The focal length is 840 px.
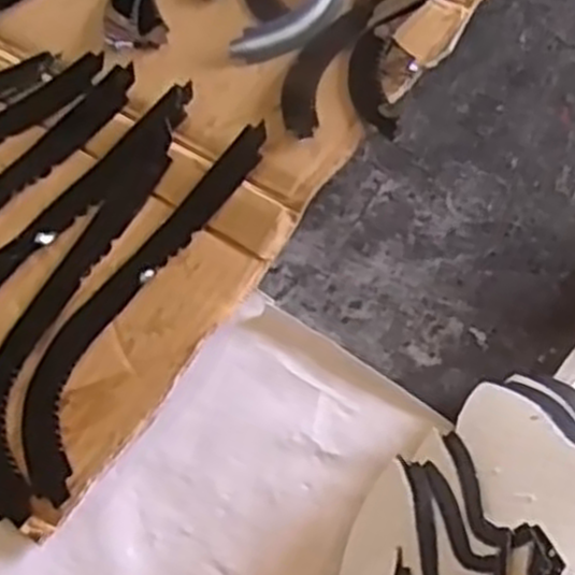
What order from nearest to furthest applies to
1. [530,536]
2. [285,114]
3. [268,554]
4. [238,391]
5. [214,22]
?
[530,536] < [268,554] < [238,391] < [285,114] < [214,22]

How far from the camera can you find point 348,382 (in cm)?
38.5

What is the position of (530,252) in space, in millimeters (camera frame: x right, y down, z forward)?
(118, -18, 402)

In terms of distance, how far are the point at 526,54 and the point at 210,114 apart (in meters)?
0.175

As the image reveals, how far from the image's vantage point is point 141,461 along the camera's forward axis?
38.7 centimetres

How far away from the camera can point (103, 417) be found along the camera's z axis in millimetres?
396

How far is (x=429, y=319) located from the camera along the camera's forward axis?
0.394 metres

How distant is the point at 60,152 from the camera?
0.472 meters

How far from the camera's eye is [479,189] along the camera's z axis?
426 mm

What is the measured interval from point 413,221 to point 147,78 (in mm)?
166

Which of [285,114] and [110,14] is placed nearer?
[285,114]

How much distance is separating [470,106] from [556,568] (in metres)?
0.268

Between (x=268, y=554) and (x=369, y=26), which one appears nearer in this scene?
(x=268, y=554)

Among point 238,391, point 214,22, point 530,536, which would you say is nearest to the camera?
point 530,536

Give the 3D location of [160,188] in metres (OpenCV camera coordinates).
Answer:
(-0.063, -0.050, 0.448)

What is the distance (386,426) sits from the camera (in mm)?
367

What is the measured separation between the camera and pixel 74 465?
0.386 meters

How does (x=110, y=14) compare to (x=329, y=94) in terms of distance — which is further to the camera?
(x=110, y=14)

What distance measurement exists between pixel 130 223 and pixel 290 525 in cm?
17.7

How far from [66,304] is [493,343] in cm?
20.7

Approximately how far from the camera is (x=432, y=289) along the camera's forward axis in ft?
1.317

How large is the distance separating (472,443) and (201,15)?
11.95 inches

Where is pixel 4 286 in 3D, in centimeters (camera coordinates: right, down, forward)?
(-13.8, 0.1, 43.8)
